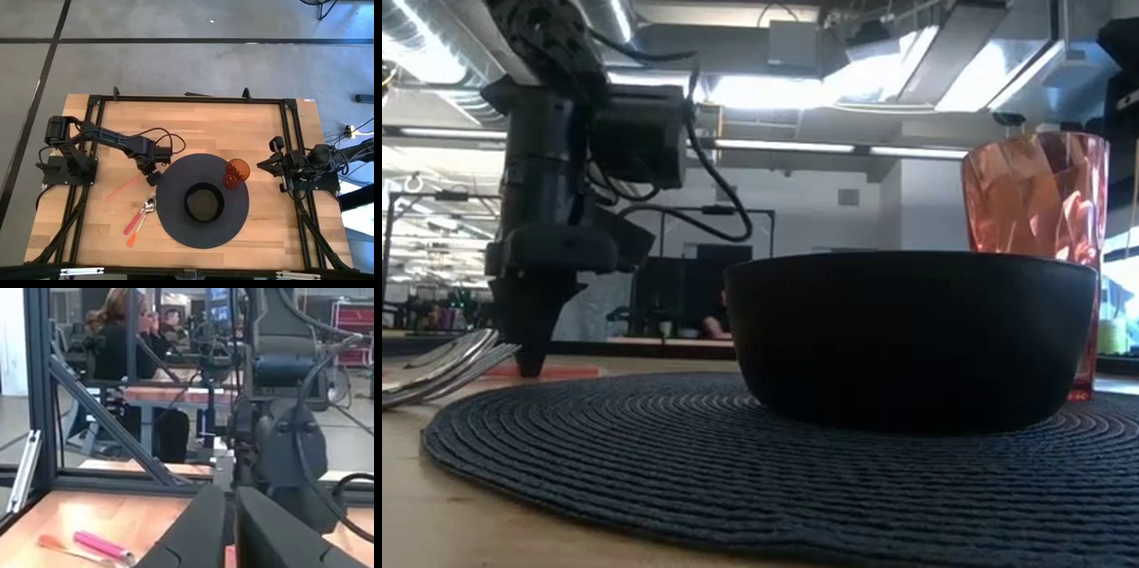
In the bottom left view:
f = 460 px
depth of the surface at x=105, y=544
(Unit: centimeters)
Looks like 59.4 cm.

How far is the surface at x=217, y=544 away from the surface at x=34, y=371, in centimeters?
Roughly 70.9 cm.

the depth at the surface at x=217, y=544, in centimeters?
Estimated at 7.4 cm.

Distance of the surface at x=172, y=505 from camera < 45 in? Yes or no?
yes

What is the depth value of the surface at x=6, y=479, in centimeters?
Close to 79.9 cm.

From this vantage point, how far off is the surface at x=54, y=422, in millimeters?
Its depth is about 762 mm.

